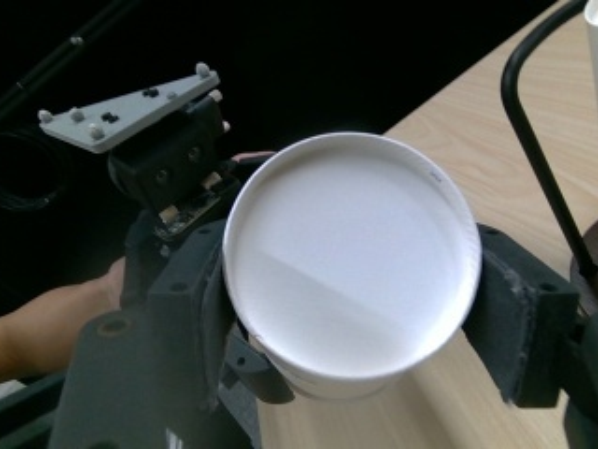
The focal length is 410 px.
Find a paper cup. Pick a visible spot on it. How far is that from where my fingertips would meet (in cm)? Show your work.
Where the fingertips would meet: pixel (339, 255), depth: about 11.2 cm
Paper cup: pixel (354, 247), depth: about 8.5 cm
Ahead = object depth - fingertip depth = 8.5 - 11.2 = -2.7 cm
Right of the fingertips: about 0.1 cm
Down from the fingertips: about -0.3 cm
Distance = sqrt(ahead^2 + right^2 + down^2) = sqrt((-2.7)^2 + 0.1^2 + (-0.3)^2) = 2.7 cm
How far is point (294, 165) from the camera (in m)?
0.090
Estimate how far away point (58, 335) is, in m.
0.362
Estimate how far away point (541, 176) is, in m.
0.176
